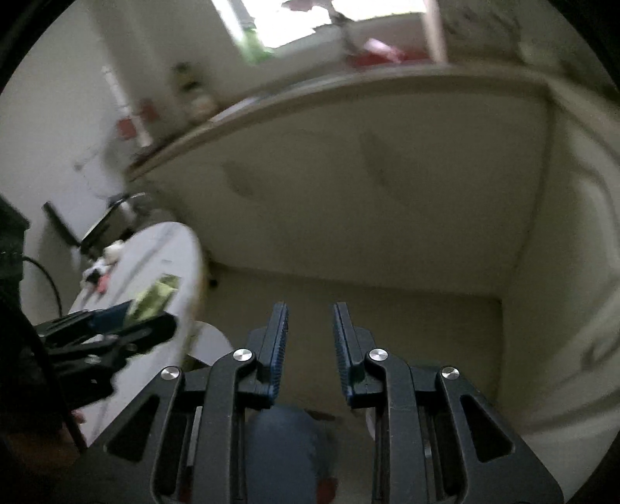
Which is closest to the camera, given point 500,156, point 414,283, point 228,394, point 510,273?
point 228,394

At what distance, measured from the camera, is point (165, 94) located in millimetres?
940

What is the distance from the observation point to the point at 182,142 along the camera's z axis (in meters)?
0.674

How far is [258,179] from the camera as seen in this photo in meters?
0.685

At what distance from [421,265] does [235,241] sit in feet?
2.497

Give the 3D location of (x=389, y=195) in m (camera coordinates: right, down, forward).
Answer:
(0.203, -0.130, 0.546)

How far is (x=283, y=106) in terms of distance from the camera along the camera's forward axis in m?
0.468

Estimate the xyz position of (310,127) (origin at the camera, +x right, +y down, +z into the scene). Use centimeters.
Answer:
(1.0, -27.3, 48.9)

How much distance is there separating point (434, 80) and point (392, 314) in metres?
0.732

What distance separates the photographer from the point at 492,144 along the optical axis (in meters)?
0.331

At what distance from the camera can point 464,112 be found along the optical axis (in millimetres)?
318

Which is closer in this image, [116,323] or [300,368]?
[116,323]

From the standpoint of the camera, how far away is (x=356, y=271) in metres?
0.852

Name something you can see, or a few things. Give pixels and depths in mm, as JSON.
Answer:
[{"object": "floor", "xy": [388, 310], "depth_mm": 810}]

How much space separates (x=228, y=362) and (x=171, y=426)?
0.119 ft

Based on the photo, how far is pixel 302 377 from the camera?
0.765 m

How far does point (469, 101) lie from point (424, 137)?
12.7 centimetres

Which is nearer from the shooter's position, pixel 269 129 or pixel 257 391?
pixel 257 391
